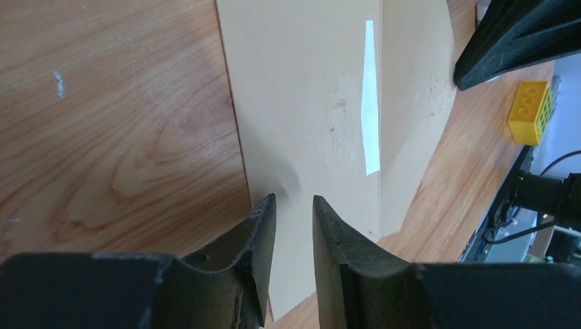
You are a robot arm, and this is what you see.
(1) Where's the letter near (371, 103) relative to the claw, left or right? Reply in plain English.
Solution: Horizontally, the letter near (371, 103) is offset from the gripper to the right.
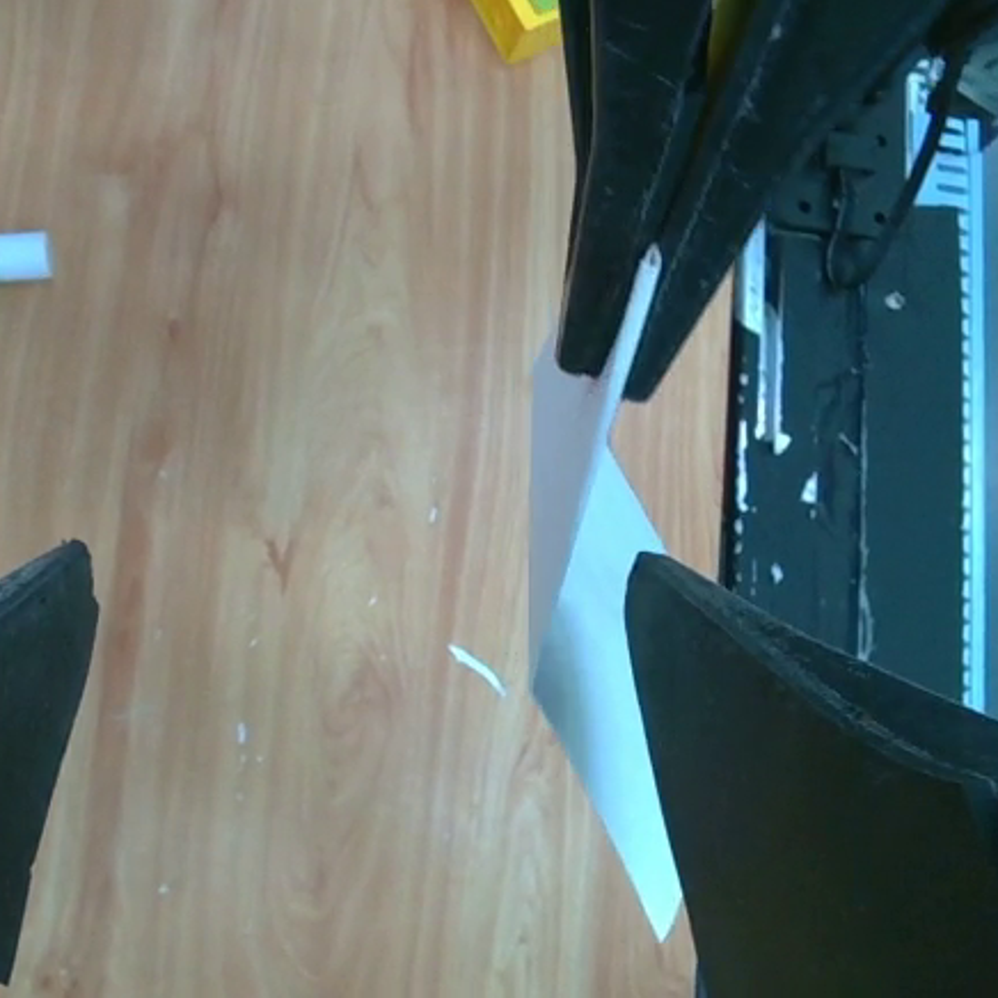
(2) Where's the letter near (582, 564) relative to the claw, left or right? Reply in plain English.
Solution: Horizontally, the letter near (582, 564) is offset from the gripper to the right.
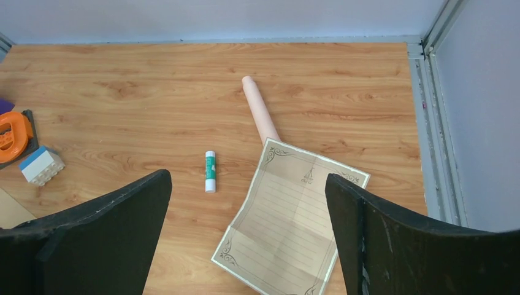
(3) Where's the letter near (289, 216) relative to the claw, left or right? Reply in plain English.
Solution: Horizontally, the letter near (289, 216) is offset from the gripper to the right.
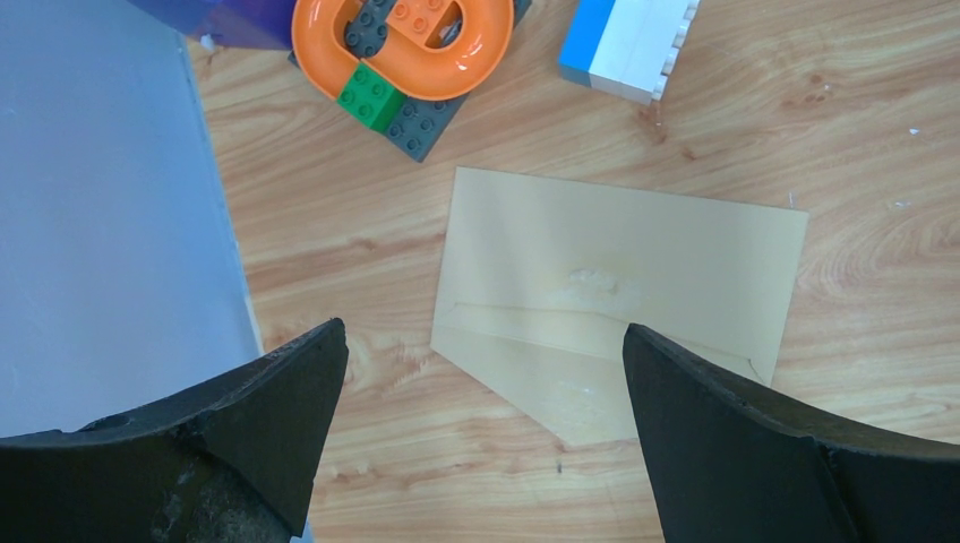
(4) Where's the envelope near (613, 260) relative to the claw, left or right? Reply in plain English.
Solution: Horizontally, the envelope near (613, 260) is offset from the gripper to the right.
